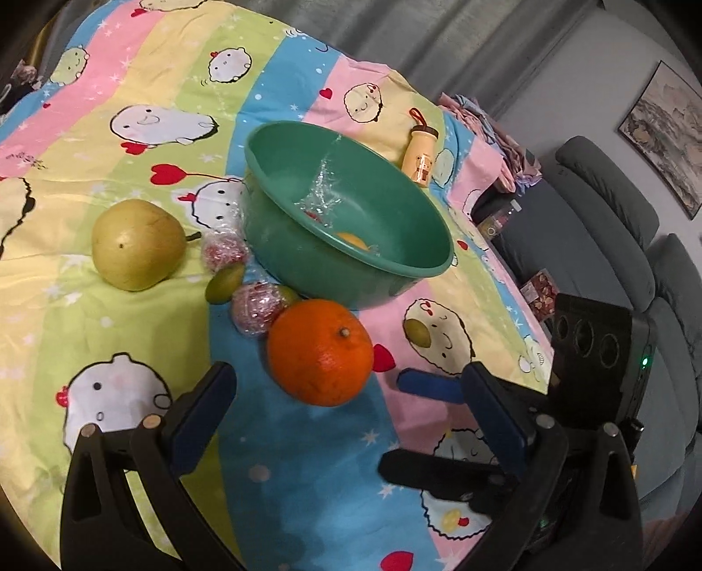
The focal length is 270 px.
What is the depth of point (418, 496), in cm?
13.5
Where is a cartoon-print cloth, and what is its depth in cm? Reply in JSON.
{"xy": [279, 472], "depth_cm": 11.3}
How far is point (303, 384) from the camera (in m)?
0.13
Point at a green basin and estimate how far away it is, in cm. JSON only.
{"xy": [381, 207], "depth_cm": 31.3}
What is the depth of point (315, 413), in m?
0.15
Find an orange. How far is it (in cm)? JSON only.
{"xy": [320, 349], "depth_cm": 13.2}
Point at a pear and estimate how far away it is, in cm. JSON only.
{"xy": [140, 242], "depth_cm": 10.9}
